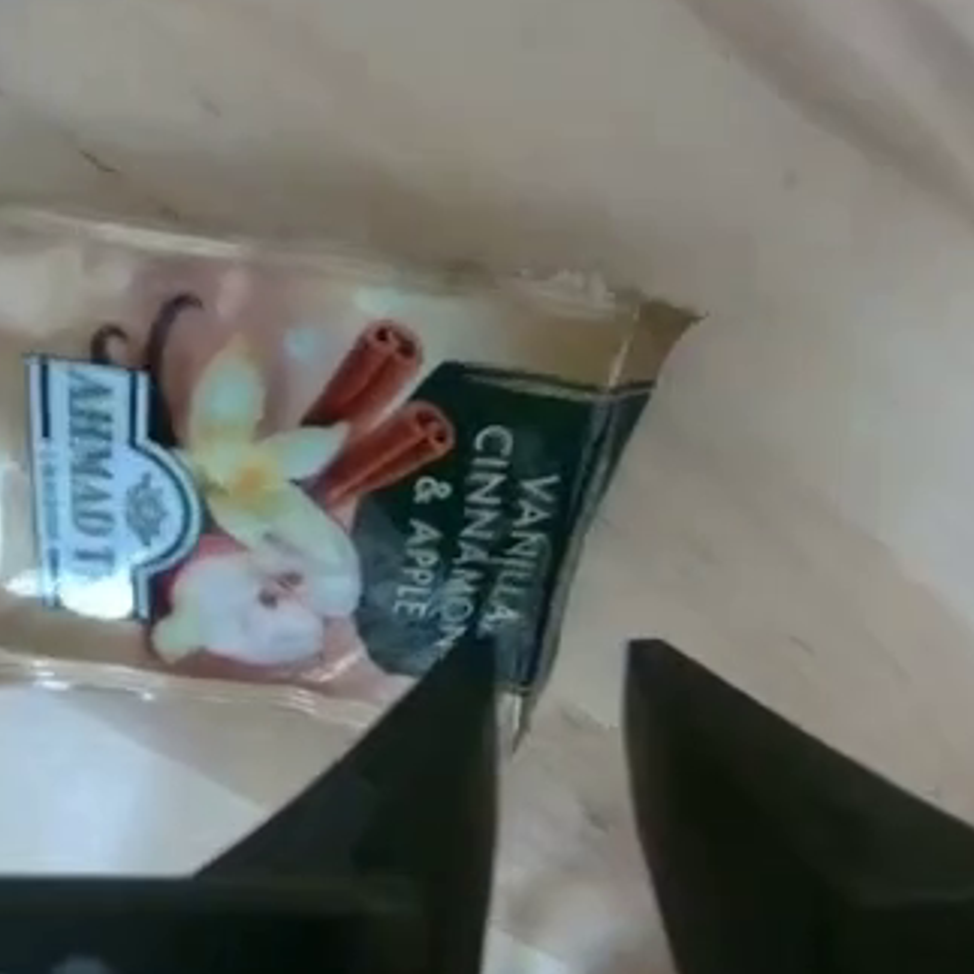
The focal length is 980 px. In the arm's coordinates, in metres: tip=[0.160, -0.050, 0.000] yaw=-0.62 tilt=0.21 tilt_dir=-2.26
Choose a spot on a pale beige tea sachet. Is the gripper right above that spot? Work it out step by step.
Pale beige tea sachet: at (266, 499)
Spot straight below the gripper: (558, 616)
Error right in the image ≈ -0.032 m
Error up in the image ≈ 0.016 m
Image right, in the arm's axes = (cos(yaw), sin(yaw)) = (cos(-0.62), sin(-0.62)) = (0.814, -0.581)
Image up, in the arm's axes = (-sin(yaw), cos(yaw)) = (0.581, 0.814)
Move = error right × image right + error up × image up = -0.032 × (0.814, -0.581) + 0.016 × (0.581, 0.814) = (-0.017, 0.032) m
New position = tip + move = (0.160, -0.050) + (-0.017, 0.032) = (0.143, -0.018) m
Length of the move = √((-0.017)² + 0.032²) = 0.036 m
Lined up (within 0.02 m)? 0.036 ≥ 0.02, so no
